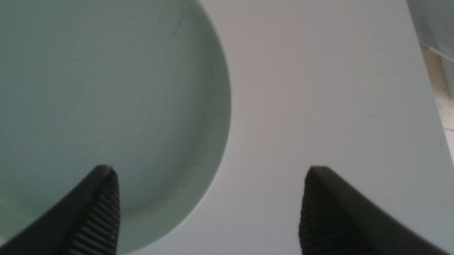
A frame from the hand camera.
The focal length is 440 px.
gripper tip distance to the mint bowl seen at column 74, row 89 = 179 mm.
